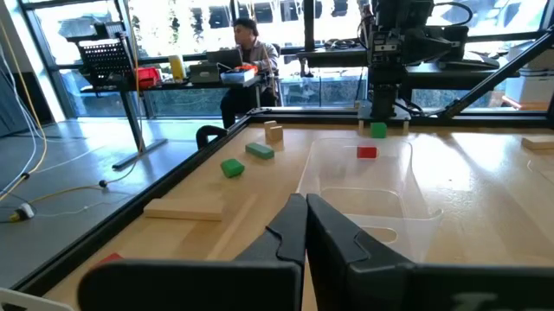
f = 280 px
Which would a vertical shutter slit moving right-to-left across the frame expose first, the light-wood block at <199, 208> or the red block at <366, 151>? the red block
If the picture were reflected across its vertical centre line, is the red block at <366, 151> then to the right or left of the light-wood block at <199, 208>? left
